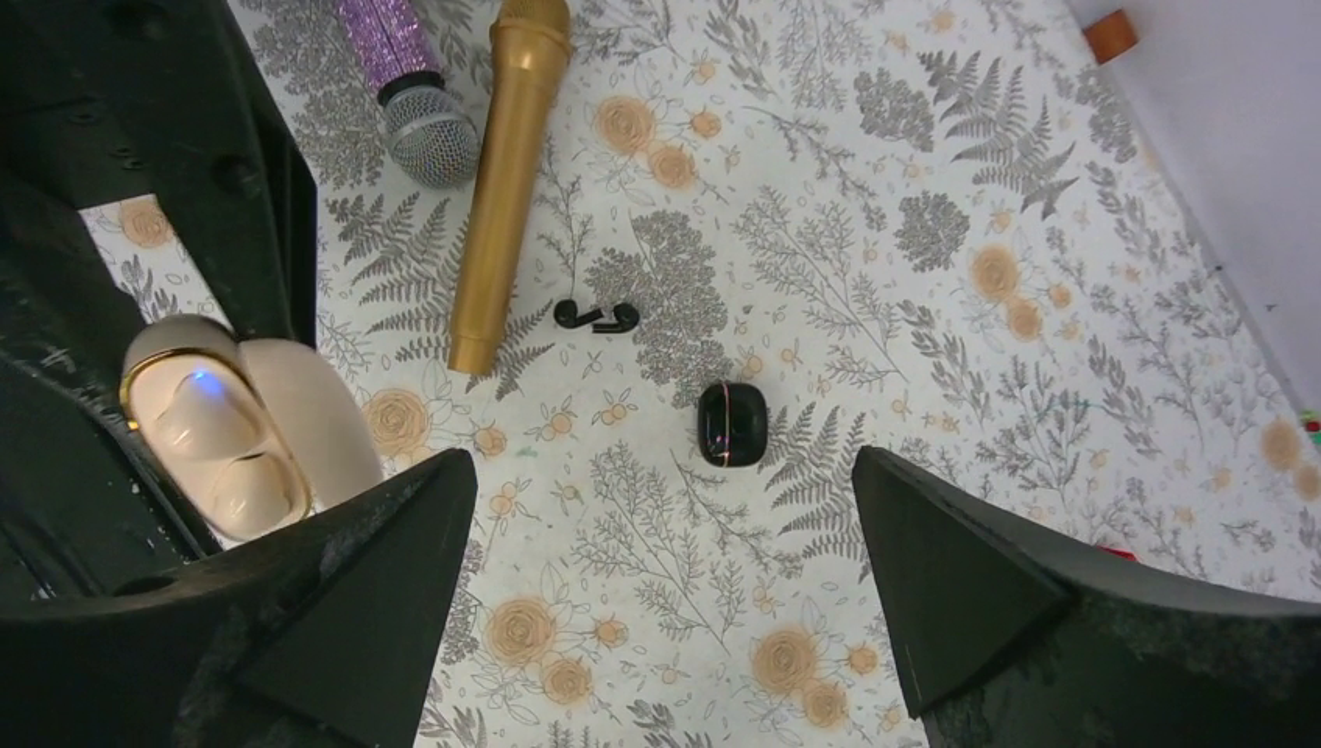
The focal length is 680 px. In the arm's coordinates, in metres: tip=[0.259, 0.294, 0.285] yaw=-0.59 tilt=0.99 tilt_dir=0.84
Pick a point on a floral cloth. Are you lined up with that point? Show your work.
Floral cloth: at (851, 178)
Where the gripper would land, going straight down: (572, 455)
Error right in the picture ≈ 0.192 m
Error up in the picture ≈ 0.193 m
Picture right, in the arm's axes = (cos(yaw), sin(yaw)) = (cos(-0.59), sin(-0.59)) = (0.831, -0.556)
Picture up, in the arm's axes = (-sin(yaw), cos(yaw)) = (0.556, 0.831)
Move = error right × picture right + error up × picture up = 0.192 × (0.831, -0.556) + 0.193 × (0.556, 0.831) = (0.267, 0.054) m
Goal = tip + move = (0.259, 0.294) + (0.267, 0.054) = (0.526, 0.348) m
Length of the move = √(0.267² + 0.054²) = 0.272 m
Lined up (within 0.02 m)? 0.272 ≥ 0.02, so no
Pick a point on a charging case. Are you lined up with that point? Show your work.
Charging case: at (245, 416)
Where the gripper would land, going straight down: (572, 455)
Error right in the picture ≈ -0.087 m
Error up in the picture ≈ 0.010 m
Picture right, in the arm's axes = (cos(yaw), sin(yaw)) = (cos(-0.59), sin(-0.59)) = (0.831, -0.556)
Picture up, in the arm's axes = (-sin(yaw), cos(yaw)) = (0.556, 0.831)
Move = error right × picture right + error up × picture up = -0.087 × (0.831, -0.556) + 0.010 × (0.556, 0.831) = (-0.067, 0.057) m
Goal = tip + move = (0.259, 0.294) + (-0.067, 0.057) = (0.192, 0.351) m
Length of the move = √((-0.067)² + 0.057²) = 0.088 m
Lined up (within 0.02 m)? 0.088 ≥ 0.02, so no
